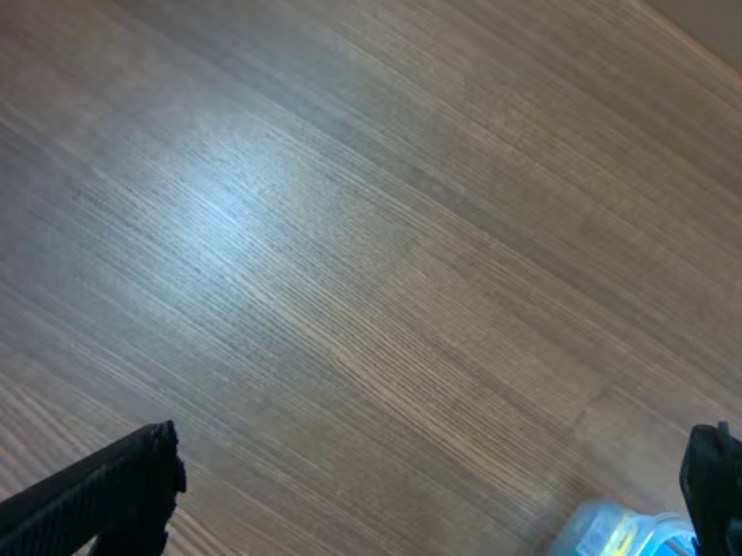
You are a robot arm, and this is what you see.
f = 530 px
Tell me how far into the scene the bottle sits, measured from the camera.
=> 346 millimeters.
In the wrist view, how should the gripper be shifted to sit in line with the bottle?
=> 114 millimeters to the right, 238 millimeters down.
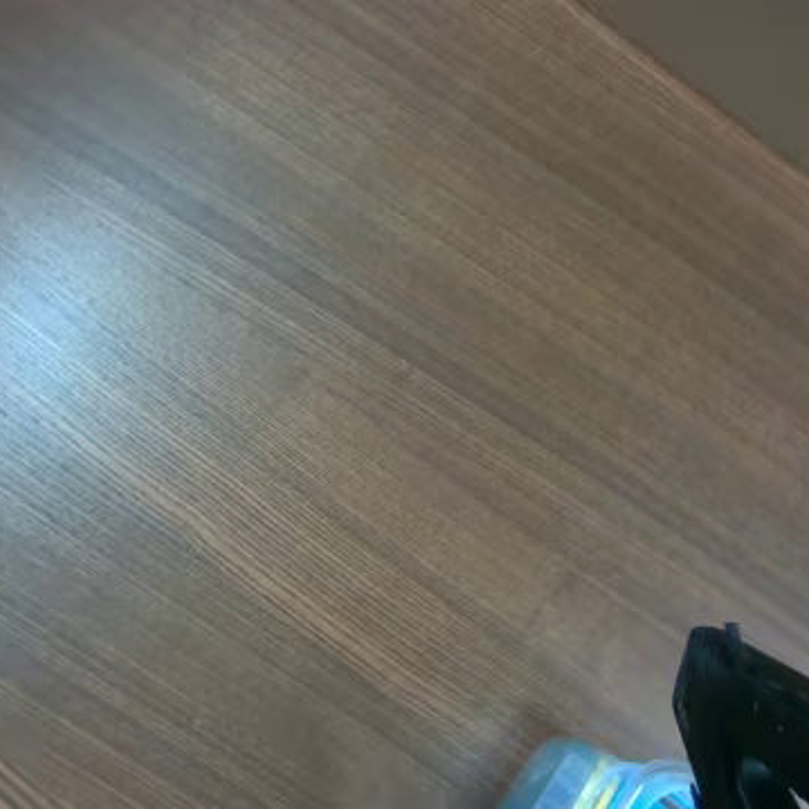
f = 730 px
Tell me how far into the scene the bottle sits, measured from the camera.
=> 337 millimeters.
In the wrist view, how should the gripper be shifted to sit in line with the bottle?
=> 114 millimeters to the right, 231 millimeters down.
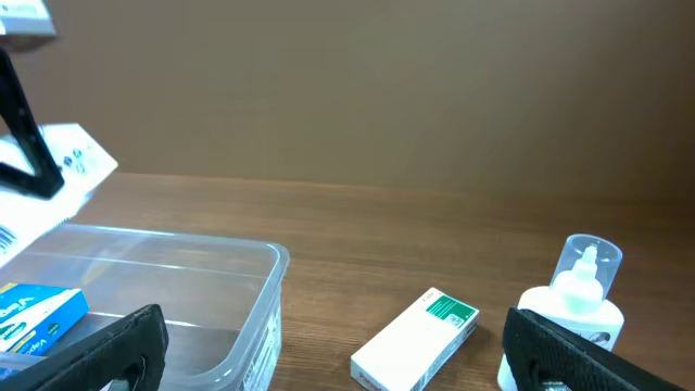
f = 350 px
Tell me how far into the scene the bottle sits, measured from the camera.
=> 223 millimeters.
